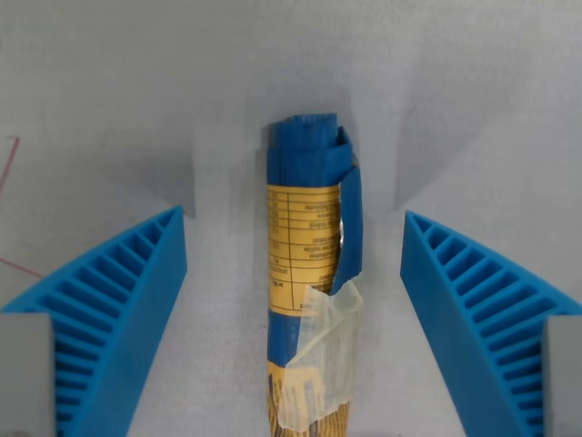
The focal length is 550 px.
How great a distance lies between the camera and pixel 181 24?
19.2cm

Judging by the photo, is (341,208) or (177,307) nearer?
(341,208)

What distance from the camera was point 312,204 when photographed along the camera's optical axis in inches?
7.27

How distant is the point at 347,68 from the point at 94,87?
9.1cm

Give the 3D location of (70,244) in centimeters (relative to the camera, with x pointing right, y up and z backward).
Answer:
(-8.7, -0.8, -21.5)

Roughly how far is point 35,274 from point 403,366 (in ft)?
0.524

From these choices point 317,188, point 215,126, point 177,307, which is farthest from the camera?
point 177,307

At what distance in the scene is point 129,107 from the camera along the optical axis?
20.0 cm

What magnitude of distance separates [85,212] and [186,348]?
2.78 inches

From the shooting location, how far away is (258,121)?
20.5cm

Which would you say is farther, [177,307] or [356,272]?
[177,307]

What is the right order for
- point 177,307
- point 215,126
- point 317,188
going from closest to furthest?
point 317,188 < point 215,126 < point 177,307

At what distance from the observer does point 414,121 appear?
210 millimetres

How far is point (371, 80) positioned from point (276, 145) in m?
0.046

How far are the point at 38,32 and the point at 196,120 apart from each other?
6.0 centimetres

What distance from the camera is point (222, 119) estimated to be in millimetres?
204

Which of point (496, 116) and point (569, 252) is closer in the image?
point (496, 116)

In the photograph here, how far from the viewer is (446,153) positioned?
0.215 m

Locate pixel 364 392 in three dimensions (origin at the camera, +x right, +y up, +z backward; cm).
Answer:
(3.2, -7.6, -25.0)

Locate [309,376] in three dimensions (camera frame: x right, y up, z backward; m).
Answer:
(0.006, -0.054, -0.196)

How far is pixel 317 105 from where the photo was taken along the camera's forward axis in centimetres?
20.5

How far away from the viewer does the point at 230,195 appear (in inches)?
8.41

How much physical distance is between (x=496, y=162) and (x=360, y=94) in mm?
61
